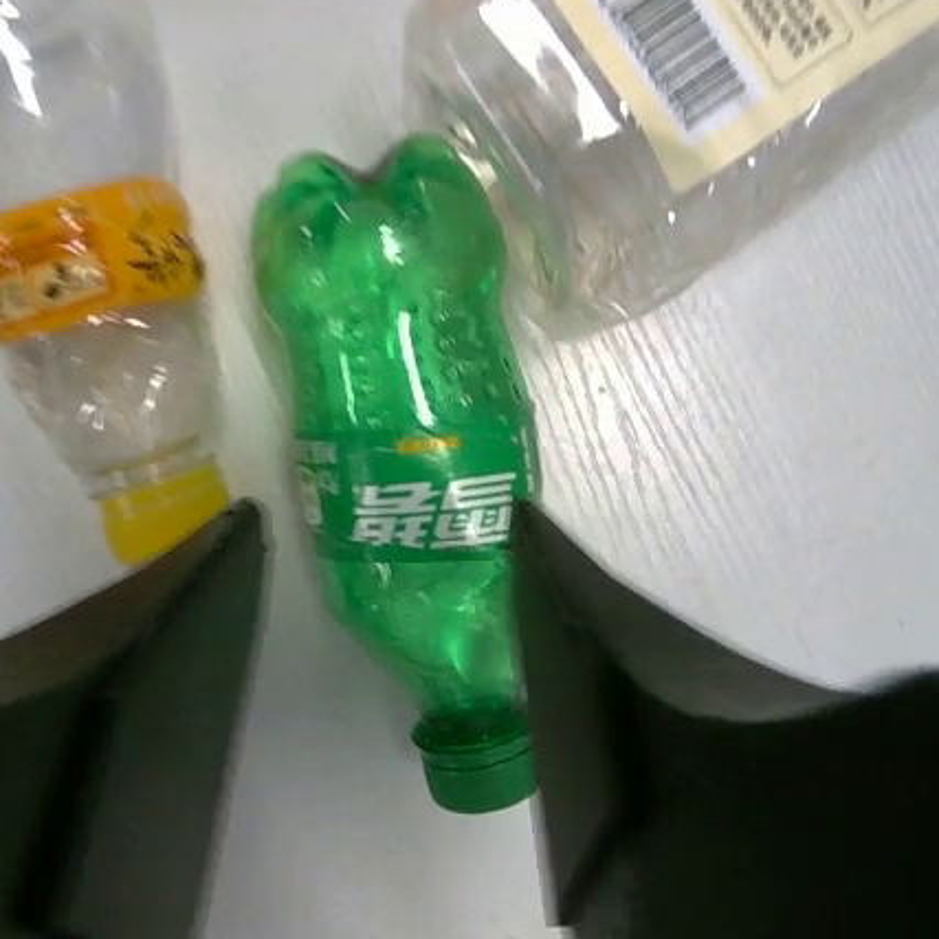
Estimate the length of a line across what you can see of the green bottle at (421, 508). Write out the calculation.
Actual size ≈ 15.4 cm
Edges: (365, 174), (472, 812)
Size in the image = sqrt((472 - 365)^2 + (812 - 174)^2) = 647 px
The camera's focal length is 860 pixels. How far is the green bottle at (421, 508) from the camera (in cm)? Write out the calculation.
Depth = focal length * actual size / size in the image = 860 * 15.4 / 647 = 20.5 cm
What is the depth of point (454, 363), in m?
0.198
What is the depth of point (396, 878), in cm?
24.9
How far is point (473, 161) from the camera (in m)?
0.193
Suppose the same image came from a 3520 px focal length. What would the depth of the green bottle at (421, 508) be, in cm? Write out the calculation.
Depth = focal length * actual size / size in the image = 3520 * 15.4 / 647 = 83.8 cm
